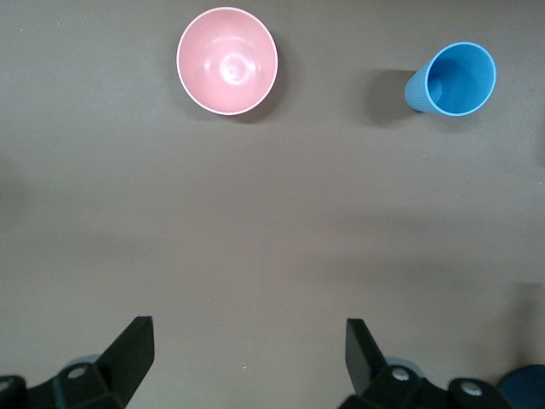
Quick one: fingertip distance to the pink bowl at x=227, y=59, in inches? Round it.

16

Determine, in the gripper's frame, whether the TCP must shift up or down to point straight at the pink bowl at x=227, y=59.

up

